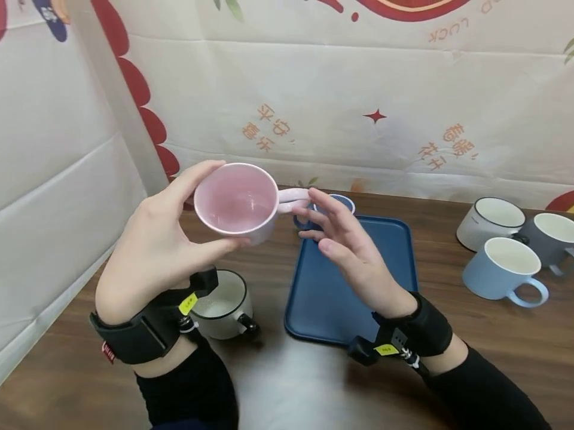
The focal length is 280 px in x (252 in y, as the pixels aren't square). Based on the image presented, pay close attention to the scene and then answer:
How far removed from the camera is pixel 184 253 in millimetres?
242

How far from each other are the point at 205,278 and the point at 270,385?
0.760ft

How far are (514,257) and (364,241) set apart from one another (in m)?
0.315

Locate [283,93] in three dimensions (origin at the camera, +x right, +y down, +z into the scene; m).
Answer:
(-0.007, -0.256, 0.538)

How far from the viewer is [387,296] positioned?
27.2 cm

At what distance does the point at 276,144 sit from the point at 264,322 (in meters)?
0.402

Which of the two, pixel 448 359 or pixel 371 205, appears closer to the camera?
pixel 448 359

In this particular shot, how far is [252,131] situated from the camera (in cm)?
61.2

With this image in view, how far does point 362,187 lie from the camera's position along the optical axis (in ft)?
2.266

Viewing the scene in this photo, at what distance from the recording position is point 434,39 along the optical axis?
0.431 meters

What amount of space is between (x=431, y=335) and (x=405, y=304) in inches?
1.56

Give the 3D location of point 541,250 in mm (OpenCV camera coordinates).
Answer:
(453, 70, 482)

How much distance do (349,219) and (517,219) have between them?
16.04 inches

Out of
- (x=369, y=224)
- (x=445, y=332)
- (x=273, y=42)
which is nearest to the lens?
(x=445, y=332)

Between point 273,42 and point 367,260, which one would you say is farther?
point 273,42

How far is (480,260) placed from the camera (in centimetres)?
46.1

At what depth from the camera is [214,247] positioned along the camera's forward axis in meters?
0.259

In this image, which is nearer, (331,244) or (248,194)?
(331,244)

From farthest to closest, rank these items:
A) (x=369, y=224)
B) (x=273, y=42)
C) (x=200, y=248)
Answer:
(x=369, y=224) > (x=273, y=42) > (x=200, y=248)

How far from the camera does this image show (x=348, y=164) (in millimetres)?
650

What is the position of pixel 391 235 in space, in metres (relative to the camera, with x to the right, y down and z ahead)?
(0.215, 0.046, 0.574)

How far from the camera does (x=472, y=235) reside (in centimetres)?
53.0

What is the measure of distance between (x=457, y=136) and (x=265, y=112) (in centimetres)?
38.5
